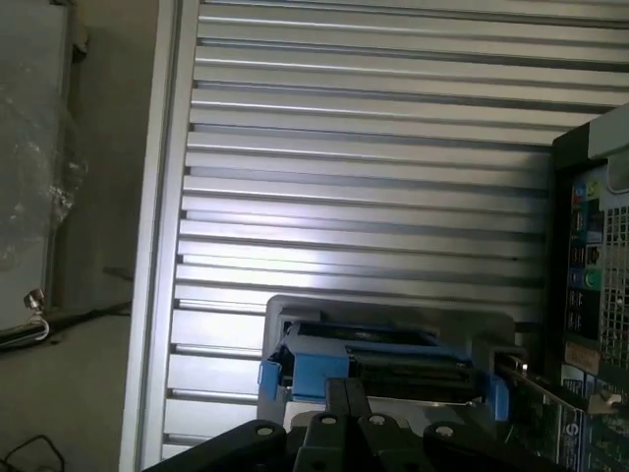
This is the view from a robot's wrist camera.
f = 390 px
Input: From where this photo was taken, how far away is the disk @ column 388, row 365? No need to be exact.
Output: Roughly 7 in.
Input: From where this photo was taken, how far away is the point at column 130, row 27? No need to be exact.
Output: Roughly 49 in.
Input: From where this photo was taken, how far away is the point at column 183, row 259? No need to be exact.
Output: Roughly 14 in.
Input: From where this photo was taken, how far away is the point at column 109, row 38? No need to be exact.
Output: Roughly 49 in.
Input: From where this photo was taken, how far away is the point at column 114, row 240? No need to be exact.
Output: Roughly 47 in.
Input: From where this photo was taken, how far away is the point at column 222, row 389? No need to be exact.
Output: Roughly 13 in.
